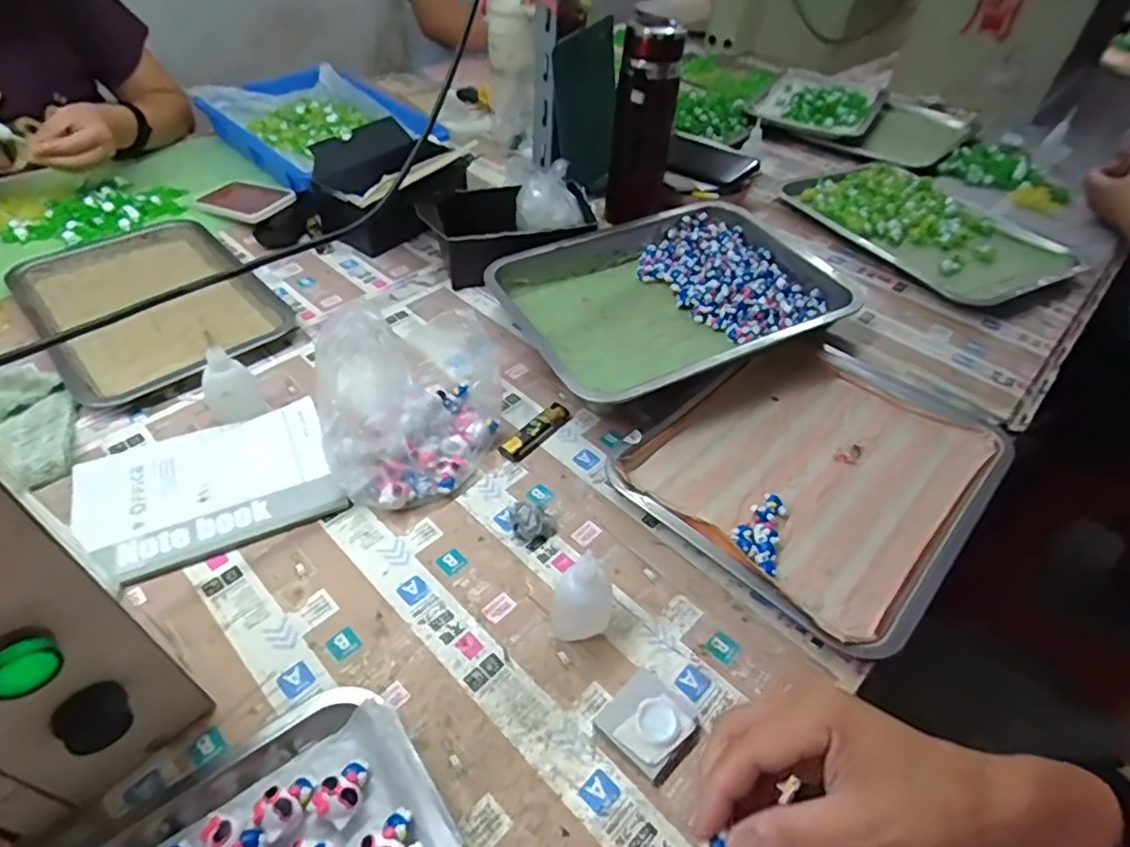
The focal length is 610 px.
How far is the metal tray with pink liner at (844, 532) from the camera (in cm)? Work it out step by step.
Edges: (617, 458), (914, 628)
Actual span ≈ 31.4 cm
Span in pixels = √((914 - 617)² + (628 - 458)²) = 342 px
Depth = focal length × actual span / span in pixels = 610 × 31.4 / 342 = 56.0 cm
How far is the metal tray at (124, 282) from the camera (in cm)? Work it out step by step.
Edges: (53, 364), (260, 279)
Actual span ≈ 25.7 cm
Span in pixels = √((260 - 53)² + (364 - 279)²) = 224 px
Depth = focal length × actual span / span in pixels = 610 × 25.7 / 224 = 70.0 cm
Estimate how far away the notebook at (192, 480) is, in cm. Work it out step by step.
Edges: (71, 532), (323, 449)
Actual span ≈ 22.7 cm
Span in pixels = √((323 - 71)² + (532 - 449)²) = 265 px
Depth = focal length × actual span / span in pixels = 610 × 22.7 / 265 = 52.3 cm
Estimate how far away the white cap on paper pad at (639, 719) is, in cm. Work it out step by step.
Edges: (617, 693), (684, 755)
Actual span ≈ 6.0 cm
Span in pixels = √((684 - 617)² + (755 - 693)²) = 91 px
Depth = focal length × actual span / span in pixels = 610 × 6.0 / 91 = 40.2 cm
